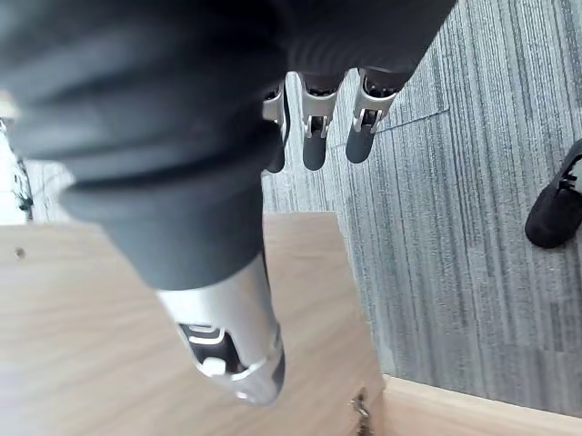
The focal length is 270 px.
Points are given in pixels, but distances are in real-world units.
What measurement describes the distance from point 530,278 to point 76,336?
0.682 m

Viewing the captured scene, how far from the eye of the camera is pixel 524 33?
47.3 centimetres

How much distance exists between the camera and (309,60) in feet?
0.216

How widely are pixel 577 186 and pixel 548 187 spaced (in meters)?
0.042

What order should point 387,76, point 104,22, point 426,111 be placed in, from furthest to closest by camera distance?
point 426,111 > point 387,76 > point 104,22

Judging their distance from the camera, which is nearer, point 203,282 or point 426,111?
point 203,282

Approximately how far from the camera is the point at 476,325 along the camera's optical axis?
54.8cm

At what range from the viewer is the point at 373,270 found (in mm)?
680

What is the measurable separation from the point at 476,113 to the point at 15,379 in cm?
75.6

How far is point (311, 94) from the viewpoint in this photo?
13.2cm

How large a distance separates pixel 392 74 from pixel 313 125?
2.12 inches

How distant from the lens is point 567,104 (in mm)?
444

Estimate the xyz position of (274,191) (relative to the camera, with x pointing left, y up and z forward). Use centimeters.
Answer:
(2.6, 11.9, 87.7)

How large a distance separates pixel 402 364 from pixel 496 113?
0.563m

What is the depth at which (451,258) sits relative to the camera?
0.569m

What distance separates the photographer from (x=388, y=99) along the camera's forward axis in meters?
0.130

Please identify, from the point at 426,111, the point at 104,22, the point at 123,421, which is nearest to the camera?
the point at 104,22

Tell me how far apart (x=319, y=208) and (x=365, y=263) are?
0.636 ft

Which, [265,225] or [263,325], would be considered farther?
[265,225]

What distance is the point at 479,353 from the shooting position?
21.50 inches

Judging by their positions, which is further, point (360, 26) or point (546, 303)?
point (546, 303)

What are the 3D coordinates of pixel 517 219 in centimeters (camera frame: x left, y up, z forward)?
(-42.6, 1.6, 49.7)

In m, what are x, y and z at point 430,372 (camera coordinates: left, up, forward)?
(-0.327, -0.319, 0.608)
